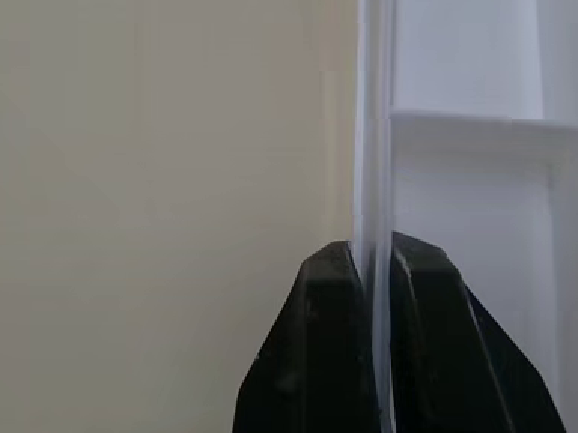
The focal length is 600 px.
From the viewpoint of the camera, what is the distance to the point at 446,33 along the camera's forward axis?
4.40 inches

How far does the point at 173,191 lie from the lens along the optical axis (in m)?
0.110

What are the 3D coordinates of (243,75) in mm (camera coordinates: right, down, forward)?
(-9, -27, 114)

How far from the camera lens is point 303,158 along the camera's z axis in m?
0.109

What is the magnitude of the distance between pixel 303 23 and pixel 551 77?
0.050 m

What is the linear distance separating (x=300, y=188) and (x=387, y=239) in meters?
0.019

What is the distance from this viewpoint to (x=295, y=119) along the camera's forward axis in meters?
0.111

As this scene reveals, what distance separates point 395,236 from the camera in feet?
0.304

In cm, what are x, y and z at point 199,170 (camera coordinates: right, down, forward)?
(-1.6, -0.9, 11.0)

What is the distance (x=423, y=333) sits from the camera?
0.069 metres

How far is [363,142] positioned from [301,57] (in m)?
0.023

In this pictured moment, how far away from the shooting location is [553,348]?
101 mm

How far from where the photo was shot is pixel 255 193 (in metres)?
0.108

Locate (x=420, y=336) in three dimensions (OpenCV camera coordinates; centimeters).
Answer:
(1.5, 1.4, 6.9)

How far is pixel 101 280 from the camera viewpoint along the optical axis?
10.5 centimetres

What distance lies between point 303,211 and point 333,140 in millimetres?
14

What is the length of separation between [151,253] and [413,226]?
0.046 meters
